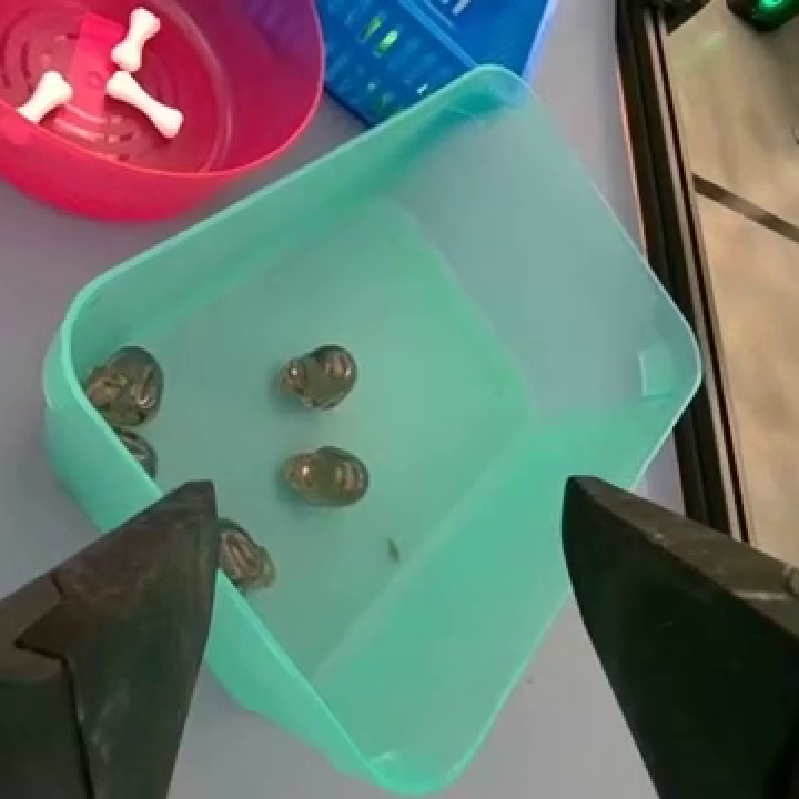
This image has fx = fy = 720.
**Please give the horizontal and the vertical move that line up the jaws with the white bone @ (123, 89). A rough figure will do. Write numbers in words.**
left: seven centimetres / up: seven centimetres

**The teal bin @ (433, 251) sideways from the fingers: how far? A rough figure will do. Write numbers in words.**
right: four centimetres

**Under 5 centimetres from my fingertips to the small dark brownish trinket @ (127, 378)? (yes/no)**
no

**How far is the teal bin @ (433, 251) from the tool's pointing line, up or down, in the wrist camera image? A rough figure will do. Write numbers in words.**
up: one centimetre

